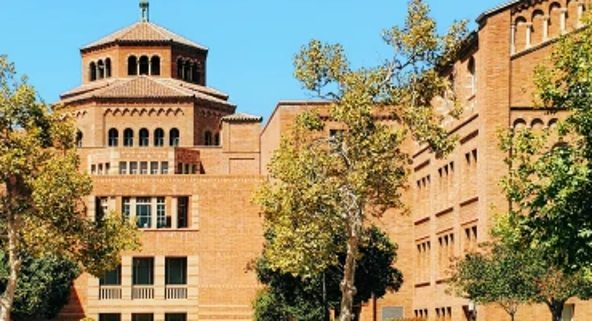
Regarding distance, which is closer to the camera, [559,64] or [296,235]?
[559,64]

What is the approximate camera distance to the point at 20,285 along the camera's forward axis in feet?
231

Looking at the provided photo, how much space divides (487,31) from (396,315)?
17162 mm

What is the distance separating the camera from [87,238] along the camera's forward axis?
1962 inches

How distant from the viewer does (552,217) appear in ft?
131

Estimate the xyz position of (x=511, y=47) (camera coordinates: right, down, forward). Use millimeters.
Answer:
(9934, -5267, 69883)

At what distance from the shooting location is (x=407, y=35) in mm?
49234

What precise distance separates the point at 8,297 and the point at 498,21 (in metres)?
30.4

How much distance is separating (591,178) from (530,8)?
31.9 meters

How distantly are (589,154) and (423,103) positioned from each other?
11.2 m

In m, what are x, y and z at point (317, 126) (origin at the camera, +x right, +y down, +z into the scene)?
(0.70, -1.10, 49.22)

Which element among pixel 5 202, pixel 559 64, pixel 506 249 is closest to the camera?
pixel 559 64

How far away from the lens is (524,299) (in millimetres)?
61150

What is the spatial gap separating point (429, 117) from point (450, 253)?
3174cm

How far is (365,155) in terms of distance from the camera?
49.4 m

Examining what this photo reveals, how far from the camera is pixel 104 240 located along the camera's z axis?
50080mm

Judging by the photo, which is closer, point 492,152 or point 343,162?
point 343,162

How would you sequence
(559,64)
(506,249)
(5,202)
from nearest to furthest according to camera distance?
(559,64) → (5,202) → (506,249)

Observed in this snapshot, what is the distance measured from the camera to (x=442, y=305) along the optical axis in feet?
264

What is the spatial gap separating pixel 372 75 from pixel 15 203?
1252cm

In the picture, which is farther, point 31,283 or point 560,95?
point 31,283

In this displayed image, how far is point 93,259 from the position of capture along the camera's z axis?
50.1 m

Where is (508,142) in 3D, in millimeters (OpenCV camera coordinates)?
(5762, -491, 41320)
